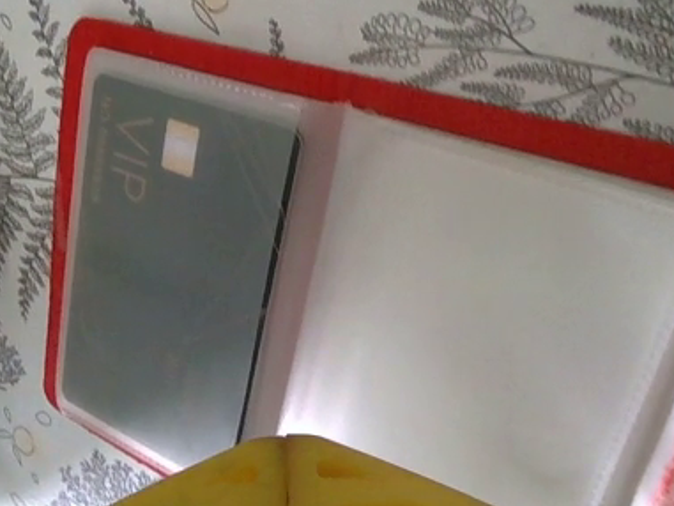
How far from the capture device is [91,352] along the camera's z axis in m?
0.169

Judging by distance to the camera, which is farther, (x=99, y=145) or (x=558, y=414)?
(x=99, y=145)

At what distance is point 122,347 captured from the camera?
6.44 inches

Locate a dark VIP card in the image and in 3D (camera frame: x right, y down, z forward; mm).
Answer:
[184,269], at (-34, 4, 151)

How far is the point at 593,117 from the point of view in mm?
118

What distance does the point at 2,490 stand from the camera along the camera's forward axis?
21.4 centimetres

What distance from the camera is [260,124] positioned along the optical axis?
0.135 m

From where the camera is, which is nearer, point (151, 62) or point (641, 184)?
point (641, 184)

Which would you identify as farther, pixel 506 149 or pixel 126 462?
pixel 126 462

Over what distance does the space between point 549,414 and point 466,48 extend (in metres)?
0.067

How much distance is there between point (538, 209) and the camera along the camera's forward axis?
0.123m

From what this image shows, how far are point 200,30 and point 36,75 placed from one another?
54 millimetres

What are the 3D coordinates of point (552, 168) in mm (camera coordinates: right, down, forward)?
(35, -14, 116)

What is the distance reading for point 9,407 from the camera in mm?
204

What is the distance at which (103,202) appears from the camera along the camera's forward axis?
0.157 metres

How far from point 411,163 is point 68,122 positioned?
0.291 ft

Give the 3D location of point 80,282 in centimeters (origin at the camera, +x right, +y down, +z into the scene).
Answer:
(-6.3, 0.7, 16.5)
